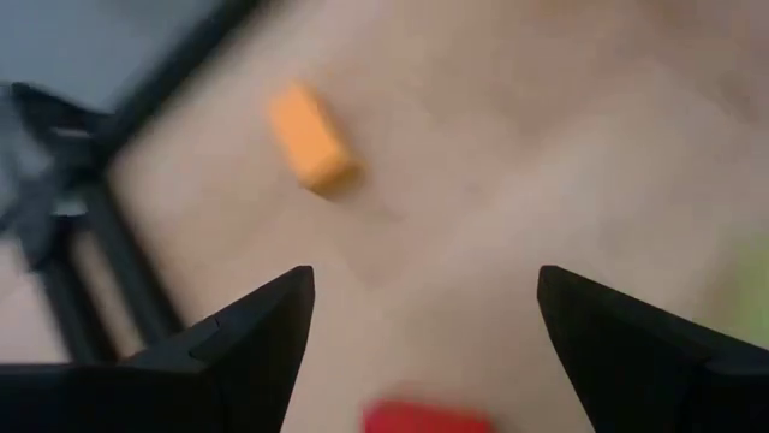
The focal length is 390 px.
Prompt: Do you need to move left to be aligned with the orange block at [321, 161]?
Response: yep

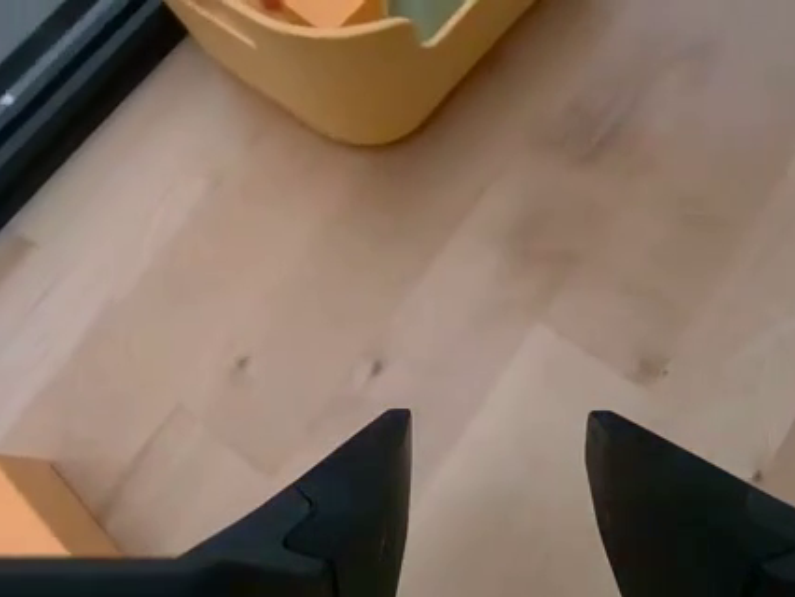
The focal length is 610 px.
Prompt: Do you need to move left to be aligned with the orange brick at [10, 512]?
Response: yep

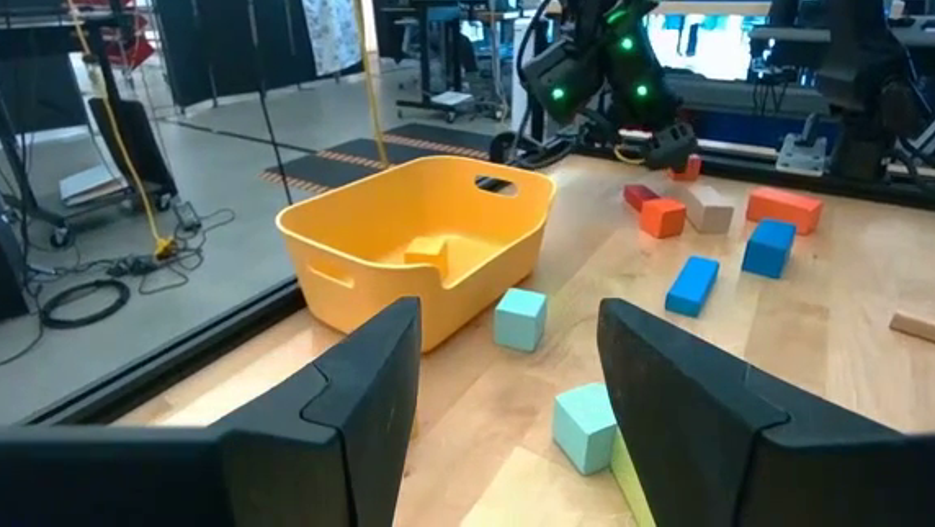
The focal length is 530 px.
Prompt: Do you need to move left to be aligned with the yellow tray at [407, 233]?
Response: yep

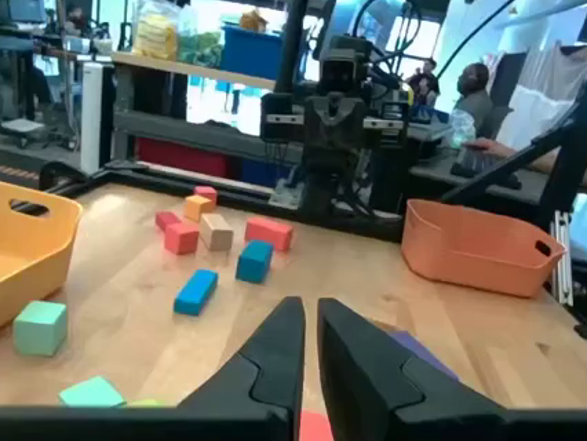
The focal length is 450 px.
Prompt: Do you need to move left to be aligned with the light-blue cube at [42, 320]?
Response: yep

